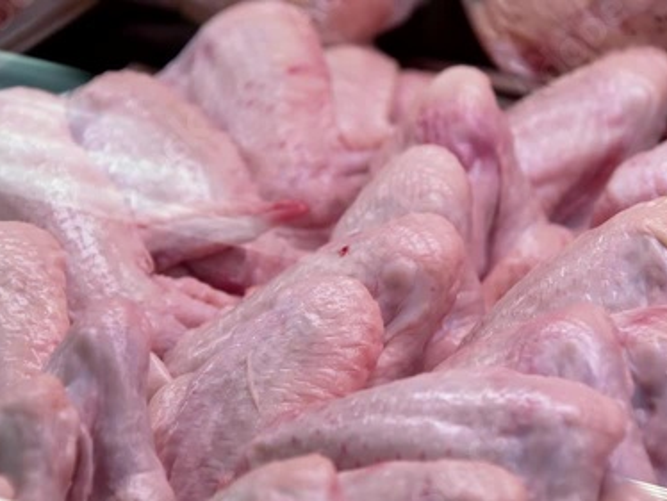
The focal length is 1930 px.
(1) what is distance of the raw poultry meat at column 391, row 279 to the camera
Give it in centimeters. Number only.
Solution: 61.4
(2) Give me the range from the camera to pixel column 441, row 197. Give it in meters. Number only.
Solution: 0.674
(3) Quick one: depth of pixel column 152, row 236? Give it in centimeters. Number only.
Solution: 71.9
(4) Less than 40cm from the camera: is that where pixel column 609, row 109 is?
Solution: No.
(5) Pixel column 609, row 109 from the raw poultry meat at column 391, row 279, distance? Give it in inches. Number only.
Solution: 8.3
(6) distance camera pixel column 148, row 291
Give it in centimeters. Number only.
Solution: 68.9
